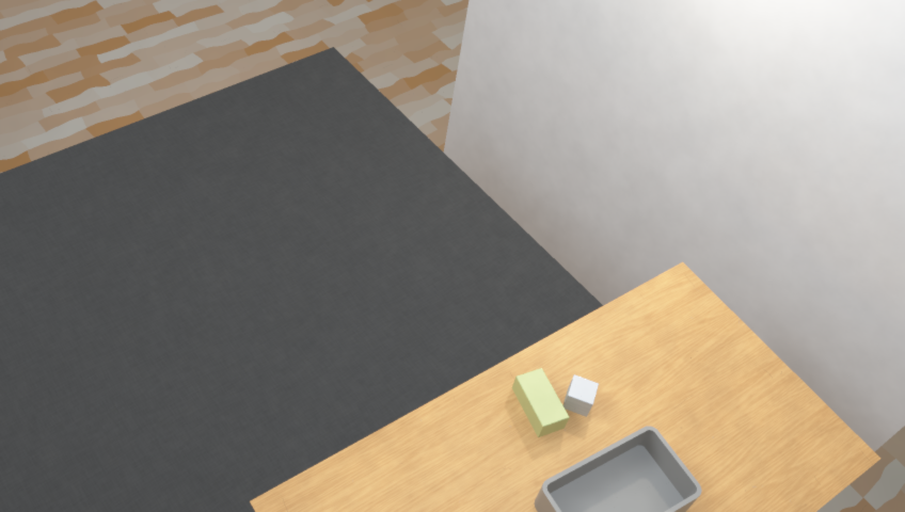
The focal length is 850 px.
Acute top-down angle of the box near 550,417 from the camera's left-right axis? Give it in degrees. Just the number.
66
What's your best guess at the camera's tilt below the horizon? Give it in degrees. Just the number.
50
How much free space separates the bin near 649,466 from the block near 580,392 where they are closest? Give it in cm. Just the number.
6
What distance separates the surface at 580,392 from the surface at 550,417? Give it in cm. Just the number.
5
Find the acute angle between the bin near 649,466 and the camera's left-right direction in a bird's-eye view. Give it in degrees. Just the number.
31
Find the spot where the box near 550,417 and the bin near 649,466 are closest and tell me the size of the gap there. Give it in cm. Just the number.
6
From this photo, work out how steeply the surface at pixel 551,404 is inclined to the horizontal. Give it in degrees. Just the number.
0
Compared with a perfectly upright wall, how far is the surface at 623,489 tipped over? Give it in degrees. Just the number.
90
